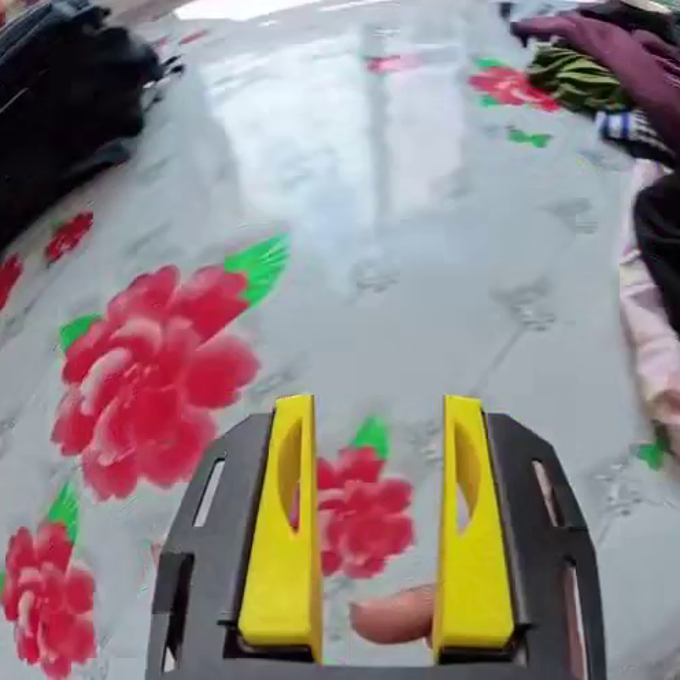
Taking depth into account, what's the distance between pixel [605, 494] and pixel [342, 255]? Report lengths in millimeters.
248 mm.
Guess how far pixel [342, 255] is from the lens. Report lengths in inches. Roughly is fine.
12 in.
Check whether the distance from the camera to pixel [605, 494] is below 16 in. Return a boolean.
True
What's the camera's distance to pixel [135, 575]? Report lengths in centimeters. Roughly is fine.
20 cm.
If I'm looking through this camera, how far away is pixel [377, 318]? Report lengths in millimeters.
263 mm.
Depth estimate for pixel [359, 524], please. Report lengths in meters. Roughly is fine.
0.20 m.
